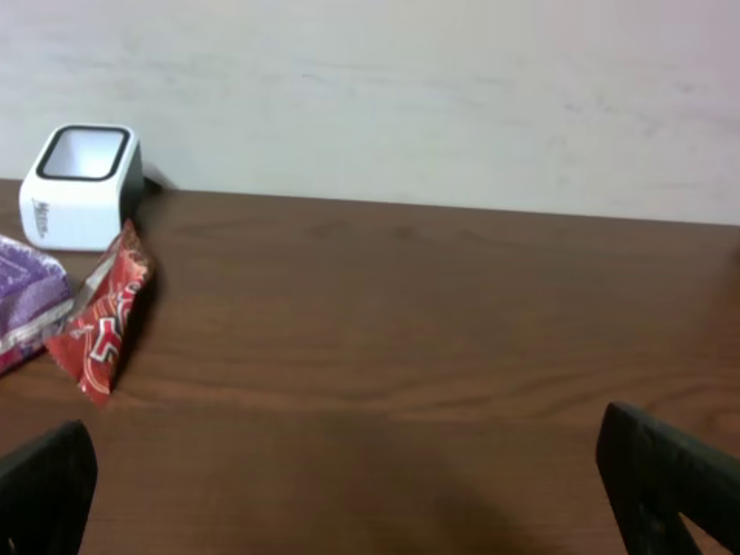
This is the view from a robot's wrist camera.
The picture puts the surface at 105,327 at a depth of 12.4 inches.
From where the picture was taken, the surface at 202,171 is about 23.0 inches away.
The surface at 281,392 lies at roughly 13.0 inches from the camera.
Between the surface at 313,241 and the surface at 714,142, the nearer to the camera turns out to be the surface at 313,241.
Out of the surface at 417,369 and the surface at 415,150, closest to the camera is the surface at 417,369.
